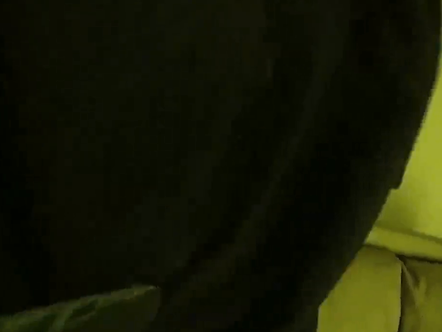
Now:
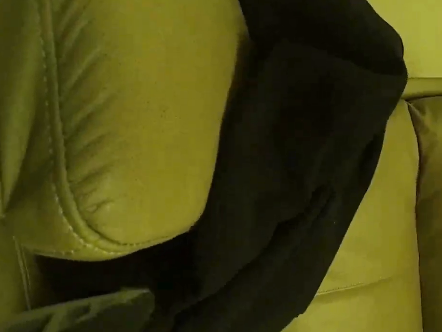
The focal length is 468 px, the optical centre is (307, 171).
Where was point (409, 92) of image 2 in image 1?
[408, 251]
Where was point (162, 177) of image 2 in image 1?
out of view
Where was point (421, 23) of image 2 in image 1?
out of view
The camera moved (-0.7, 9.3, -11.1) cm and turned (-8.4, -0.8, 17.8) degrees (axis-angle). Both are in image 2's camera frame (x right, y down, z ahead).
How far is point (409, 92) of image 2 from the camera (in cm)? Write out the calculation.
In image 1: (408, 251)
Lens distortion: small
Without the rotation = (408, 251) rotated by (8.4, 0.8, -17.8) degrees = (423, 148)
Shift in y = 148 − 92 = 56 px
Pixels from centre = 148 − 171 = -23 px
Depth = (focal length × move down − pixels from centre × move ahead) ÷ shift = (468 × 9.3 − (-23) × (-11.1)) ÷ 56 = (4352.4 − 255.3) ÷ 56 = 4097.1 ÷ 56 = 73.2 cm
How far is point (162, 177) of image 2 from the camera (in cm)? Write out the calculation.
In image 1: out of view, so can't triangulate
Estimated depth ≈ 21.4 cm
